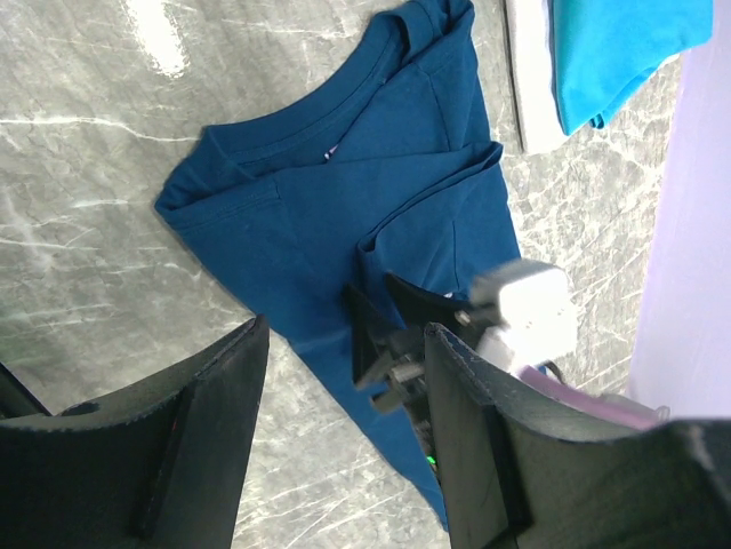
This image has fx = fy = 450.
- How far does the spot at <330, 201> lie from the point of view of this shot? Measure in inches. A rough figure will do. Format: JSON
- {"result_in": 13}
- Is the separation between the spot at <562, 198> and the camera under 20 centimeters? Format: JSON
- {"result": false}
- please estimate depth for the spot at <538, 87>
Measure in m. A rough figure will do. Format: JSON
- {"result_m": 0.38}
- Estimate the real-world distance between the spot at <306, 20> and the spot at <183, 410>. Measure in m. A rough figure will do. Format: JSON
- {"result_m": 0.26}
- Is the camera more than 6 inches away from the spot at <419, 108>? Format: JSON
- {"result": true}
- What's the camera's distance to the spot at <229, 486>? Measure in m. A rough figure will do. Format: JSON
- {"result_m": 0.11}
